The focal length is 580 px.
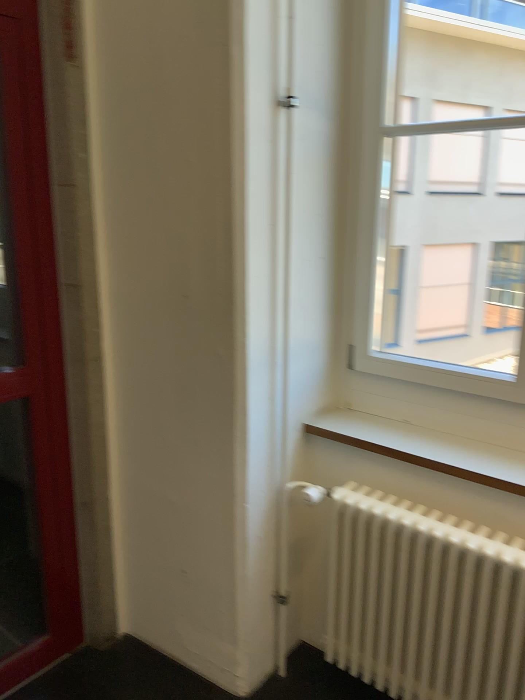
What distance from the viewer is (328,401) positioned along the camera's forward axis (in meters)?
2.14

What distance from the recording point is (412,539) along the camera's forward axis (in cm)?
164

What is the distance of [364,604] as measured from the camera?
1785 millimetres

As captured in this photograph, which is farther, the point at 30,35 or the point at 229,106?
the point at 30,35

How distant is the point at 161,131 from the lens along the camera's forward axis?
1.66 meters

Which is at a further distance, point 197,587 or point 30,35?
point 197,587

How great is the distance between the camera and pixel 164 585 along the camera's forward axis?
204cm

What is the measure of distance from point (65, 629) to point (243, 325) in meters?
1.33

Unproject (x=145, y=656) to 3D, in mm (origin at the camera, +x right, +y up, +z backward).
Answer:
(-421, -1136, -2109)

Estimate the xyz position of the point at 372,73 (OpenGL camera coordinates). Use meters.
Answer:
(0.35, 0.85, -1.84)

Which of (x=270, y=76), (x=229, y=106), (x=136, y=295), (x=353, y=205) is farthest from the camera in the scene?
(x=353, y=205)

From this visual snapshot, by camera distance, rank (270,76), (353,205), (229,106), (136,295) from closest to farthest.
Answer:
(229,106) → (270,76) → (136,295) → (353,205)

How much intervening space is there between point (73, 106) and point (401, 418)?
1.44 m

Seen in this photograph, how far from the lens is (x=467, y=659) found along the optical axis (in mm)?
1589

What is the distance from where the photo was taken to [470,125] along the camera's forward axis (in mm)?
1656

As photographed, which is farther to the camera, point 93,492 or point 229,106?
point 93,492

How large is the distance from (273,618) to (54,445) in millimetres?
1001

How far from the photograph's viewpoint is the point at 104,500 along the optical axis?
81.8 inches

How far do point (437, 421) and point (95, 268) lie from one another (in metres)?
1.22

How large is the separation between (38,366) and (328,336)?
985mm

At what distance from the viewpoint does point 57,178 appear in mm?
1802

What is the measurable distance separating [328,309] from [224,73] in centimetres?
86

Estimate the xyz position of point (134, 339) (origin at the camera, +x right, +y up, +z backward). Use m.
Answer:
(-0.41, 0.01, -1.88)
